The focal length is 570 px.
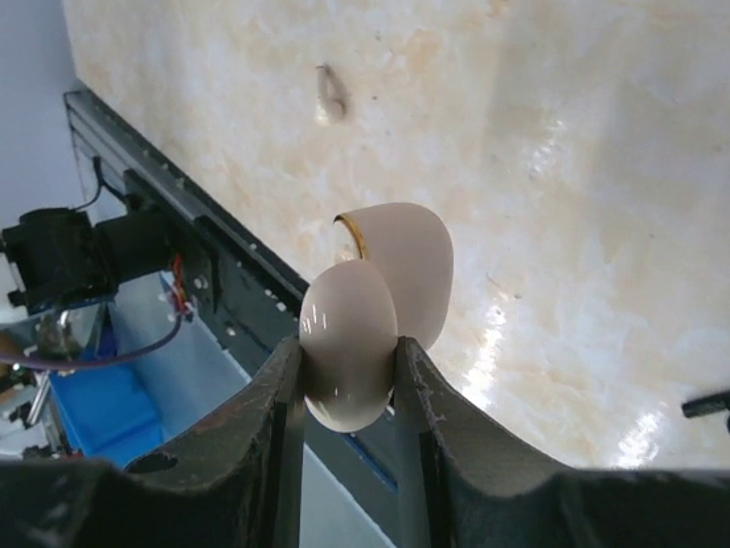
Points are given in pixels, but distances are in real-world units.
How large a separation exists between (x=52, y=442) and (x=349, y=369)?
343.0 cm

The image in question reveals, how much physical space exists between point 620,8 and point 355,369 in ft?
0.48

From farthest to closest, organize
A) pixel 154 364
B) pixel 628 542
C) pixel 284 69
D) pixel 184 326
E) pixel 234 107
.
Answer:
pixel 154 364, pixel 184 326, pixel 234 107, pixel 284 69, pixel 628 542

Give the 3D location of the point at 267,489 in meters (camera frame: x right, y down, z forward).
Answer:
(-0.013, 0.029, 0.076)

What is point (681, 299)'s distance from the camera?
198 millimetres

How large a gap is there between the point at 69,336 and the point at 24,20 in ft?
1.63

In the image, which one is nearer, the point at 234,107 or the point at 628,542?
the point at 628,542

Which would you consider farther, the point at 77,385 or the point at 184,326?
the point at 77,385

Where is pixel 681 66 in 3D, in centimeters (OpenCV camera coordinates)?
(9.8, -6.4, 17.4)

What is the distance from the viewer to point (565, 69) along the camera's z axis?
20.3cm

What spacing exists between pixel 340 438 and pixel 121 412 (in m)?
0.56

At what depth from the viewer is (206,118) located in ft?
1.45

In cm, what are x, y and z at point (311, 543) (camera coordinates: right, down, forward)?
(-5.2, 26.0, 55.4)

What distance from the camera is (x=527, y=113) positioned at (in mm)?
222

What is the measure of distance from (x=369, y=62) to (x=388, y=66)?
0.01 metres

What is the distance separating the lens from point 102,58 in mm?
586

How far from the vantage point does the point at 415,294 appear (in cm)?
14.3

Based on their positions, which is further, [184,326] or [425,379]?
[184,326]

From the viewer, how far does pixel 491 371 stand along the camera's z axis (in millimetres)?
285

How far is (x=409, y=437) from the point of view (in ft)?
0.37

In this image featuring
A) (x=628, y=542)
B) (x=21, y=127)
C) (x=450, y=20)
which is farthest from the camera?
(x=21, y=127)

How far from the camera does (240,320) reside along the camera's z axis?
1.675ft

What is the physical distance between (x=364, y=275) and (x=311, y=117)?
228 mm
